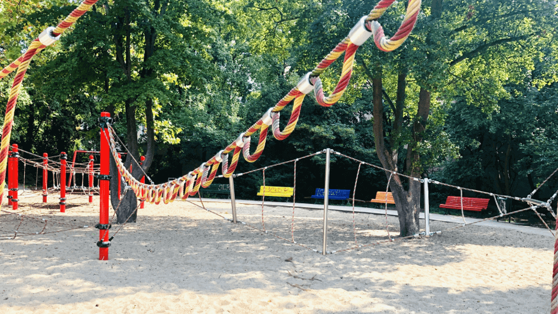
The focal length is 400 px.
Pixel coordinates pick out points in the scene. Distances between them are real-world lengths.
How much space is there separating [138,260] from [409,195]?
5.77 meters

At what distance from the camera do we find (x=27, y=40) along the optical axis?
10211 millimetres

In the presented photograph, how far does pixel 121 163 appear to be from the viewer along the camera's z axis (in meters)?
6.25

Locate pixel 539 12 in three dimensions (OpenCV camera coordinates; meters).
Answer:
(4.58, -2.53, 7.04)

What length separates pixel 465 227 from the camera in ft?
34.6

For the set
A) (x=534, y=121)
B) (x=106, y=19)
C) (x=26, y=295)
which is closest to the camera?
(x=26, y=295)

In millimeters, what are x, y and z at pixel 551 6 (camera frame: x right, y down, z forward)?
(4741, -2607, 6973)

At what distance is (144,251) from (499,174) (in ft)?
46.8

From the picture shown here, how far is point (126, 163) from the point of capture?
384 inches

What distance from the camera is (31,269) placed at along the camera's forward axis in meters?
5.07

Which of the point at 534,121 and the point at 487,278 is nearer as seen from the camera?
the point at 487,278

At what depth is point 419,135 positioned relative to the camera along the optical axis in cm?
880

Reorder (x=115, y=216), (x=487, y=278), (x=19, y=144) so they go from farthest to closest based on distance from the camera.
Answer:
(x=19, y=144) → (x=115, y=216) → (x=487, y=278)

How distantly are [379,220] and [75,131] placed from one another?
615 inches

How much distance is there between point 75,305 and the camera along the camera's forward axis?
383 centimetres

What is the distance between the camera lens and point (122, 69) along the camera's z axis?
938 centimetres

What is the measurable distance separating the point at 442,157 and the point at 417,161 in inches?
20.4

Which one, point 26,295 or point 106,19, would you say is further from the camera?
point 106,19

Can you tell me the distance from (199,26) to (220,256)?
6241 millimetres

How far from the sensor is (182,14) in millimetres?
10078

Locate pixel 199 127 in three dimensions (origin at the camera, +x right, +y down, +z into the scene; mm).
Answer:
(-3777, -1395, 19109)

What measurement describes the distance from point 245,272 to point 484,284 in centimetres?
308

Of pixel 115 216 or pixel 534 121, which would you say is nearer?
pixel 115 216
